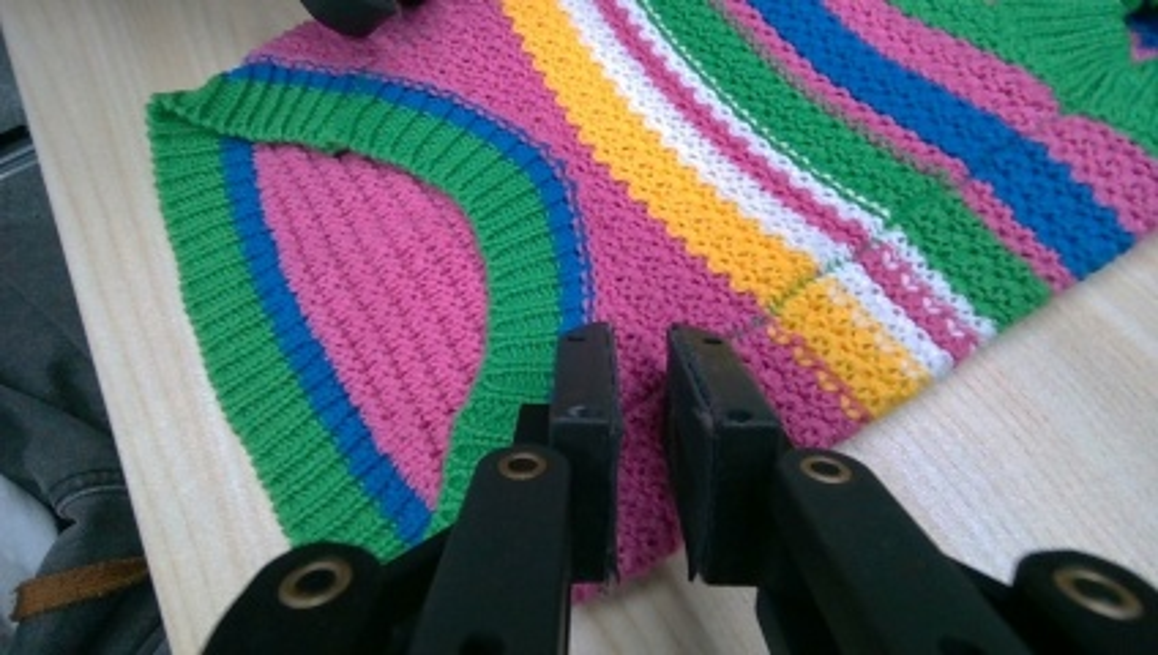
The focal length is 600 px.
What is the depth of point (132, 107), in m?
0.164
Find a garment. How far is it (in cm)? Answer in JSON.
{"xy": [826, 178], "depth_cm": 12.6}
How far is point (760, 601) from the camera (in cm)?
7.3
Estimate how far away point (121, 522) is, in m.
0.211
